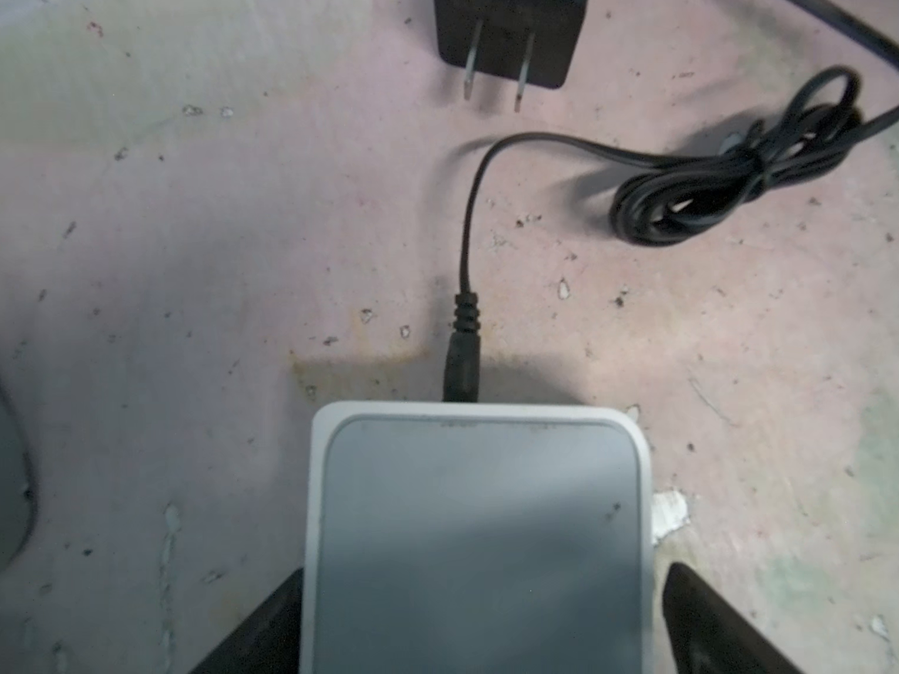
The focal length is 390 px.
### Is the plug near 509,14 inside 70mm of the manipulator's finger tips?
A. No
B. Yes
A.

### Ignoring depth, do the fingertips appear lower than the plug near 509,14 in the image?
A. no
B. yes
B.

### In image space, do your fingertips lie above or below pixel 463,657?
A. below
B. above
B.

